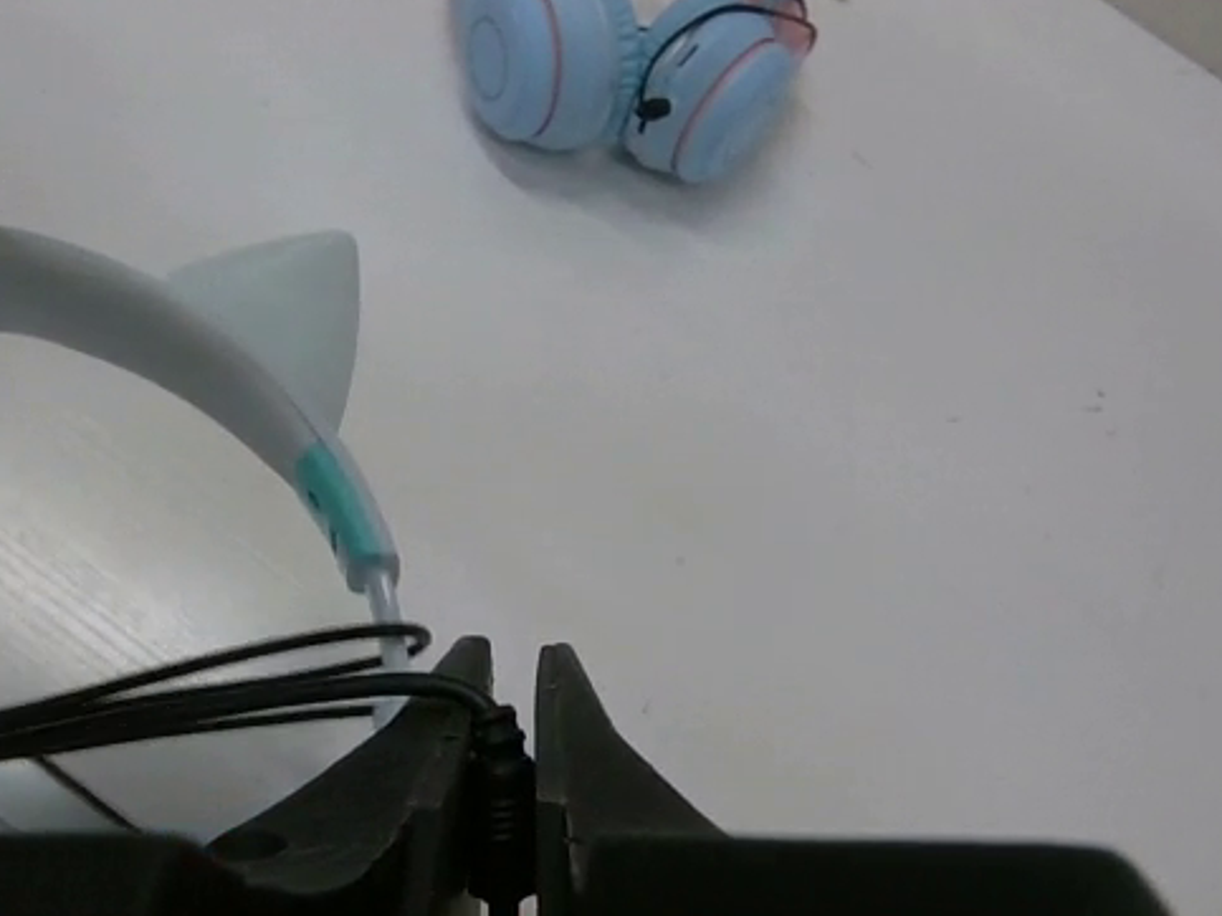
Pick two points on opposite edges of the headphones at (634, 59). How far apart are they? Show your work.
Physical span ≈ 15.0 cm
Endpoints: (461, 59), (803, 59)
Span in pixels = 803 - 461 = 342 px
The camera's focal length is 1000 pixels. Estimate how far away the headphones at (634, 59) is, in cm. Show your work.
Distance from the camera = focal length · physical span / span in pixels = 1000 · 15.0 / 342 = 43.9 cm
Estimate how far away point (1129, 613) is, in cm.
44.0
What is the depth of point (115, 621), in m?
0.34
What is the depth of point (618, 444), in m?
0.41
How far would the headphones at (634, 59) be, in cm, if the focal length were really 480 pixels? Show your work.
Distance from the camera = focal length · physical span / span in pixels = 480 · 15.0 / 342 = 21.1 cm
